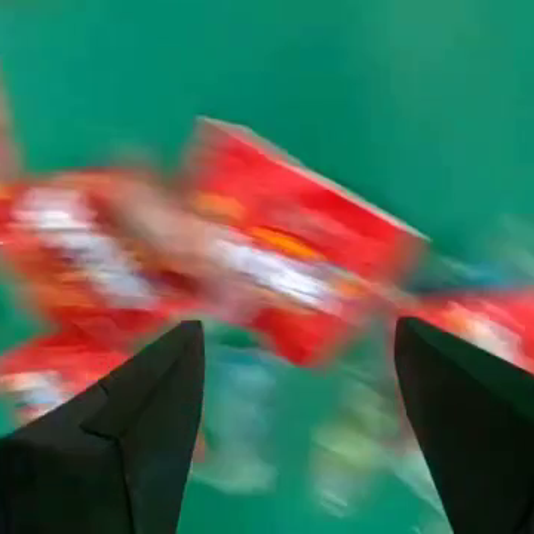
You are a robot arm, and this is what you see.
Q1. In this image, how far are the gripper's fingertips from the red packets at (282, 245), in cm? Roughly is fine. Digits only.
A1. 8

